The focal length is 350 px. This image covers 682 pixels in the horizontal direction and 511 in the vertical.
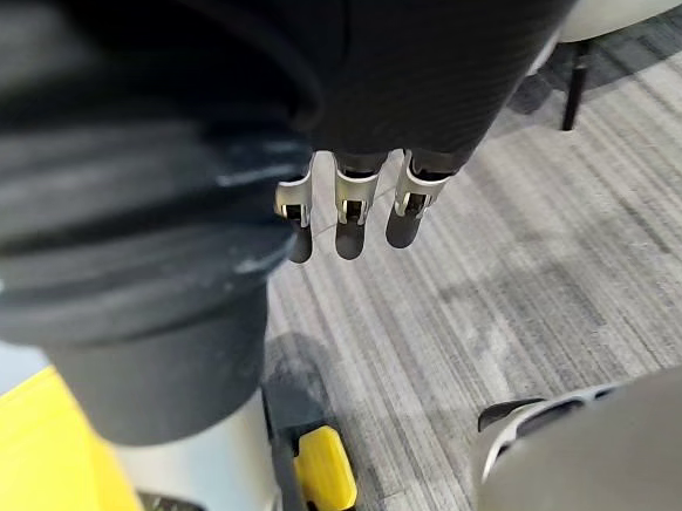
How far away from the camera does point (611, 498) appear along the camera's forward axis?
109 millimetres

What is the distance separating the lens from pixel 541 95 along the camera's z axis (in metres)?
0.599

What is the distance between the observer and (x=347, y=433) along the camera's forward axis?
1.816 ft

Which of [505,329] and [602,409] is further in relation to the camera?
[505,329]

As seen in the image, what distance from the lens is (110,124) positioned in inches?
1.61

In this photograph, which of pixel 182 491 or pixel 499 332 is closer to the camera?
pixel 182 491

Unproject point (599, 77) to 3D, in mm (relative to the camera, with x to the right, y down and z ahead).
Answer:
(399, -274, 575)

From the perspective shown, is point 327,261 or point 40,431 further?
point 327,261

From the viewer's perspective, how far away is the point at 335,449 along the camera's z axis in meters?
0.512

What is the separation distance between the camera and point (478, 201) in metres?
0.591

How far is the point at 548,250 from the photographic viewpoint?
1.747ft

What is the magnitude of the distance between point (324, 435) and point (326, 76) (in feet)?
1.807

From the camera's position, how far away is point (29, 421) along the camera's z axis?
254 mm

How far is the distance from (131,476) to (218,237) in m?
0.045

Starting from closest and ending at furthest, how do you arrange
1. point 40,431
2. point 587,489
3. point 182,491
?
1. point 182,491
2. point 587,489
3. point 40,431

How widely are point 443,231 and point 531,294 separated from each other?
0.162 metres

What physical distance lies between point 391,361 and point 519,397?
0.600 ft

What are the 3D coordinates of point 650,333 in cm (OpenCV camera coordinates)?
(39.8, 10.1, 46.2)

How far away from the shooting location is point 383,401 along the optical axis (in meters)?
0.548

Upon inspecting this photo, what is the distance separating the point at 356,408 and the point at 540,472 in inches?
18.14

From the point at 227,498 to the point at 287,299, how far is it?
613mm

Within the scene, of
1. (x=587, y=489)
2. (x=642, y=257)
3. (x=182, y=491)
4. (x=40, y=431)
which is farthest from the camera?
(x=642, y=257)

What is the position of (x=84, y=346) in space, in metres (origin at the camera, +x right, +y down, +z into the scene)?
(-0.034, 0.012, 0.046)
